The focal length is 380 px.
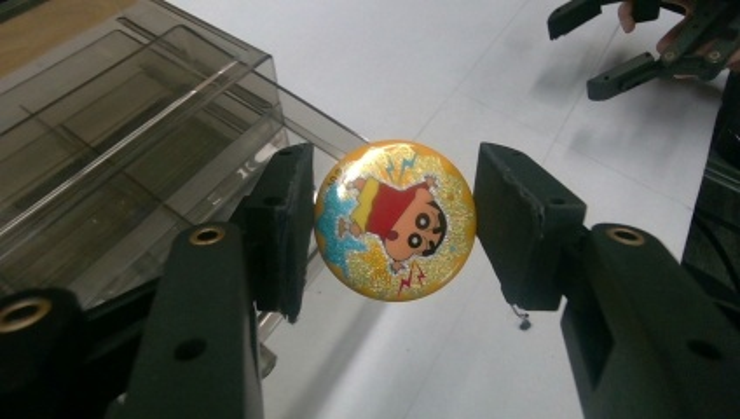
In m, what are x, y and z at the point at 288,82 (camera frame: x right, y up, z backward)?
(-0.067, 0.105, -0.314)

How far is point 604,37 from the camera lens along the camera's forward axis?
375mm

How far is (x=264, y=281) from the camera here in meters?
0.08

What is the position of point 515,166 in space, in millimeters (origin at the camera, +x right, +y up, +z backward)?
(36, 11, -95)

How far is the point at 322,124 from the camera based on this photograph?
179mm

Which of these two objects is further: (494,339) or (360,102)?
(360,102)

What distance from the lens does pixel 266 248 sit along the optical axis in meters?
0.08

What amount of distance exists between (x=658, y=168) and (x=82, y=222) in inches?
14.56

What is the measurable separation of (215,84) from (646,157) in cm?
31.7

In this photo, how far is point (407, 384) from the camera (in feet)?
0.67

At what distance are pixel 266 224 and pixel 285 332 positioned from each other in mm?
153

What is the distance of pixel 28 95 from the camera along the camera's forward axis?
21.6 centimetres

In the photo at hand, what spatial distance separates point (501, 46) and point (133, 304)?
1.231ft

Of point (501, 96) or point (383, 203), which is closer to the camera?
point (383, 203)

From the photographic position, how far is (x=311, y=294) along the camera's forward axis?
0.744 ft

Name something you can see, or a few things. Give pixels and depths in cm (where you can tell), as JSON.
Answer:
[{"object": "smoky box", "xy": [131, 131]}, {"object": "round badge", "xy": [397, 224], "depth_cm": 9.7}]

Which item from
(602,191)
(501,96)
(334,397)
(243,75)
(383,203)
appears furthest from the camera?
(501,96)

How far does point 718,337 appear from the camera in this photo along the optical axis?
0.174 ft
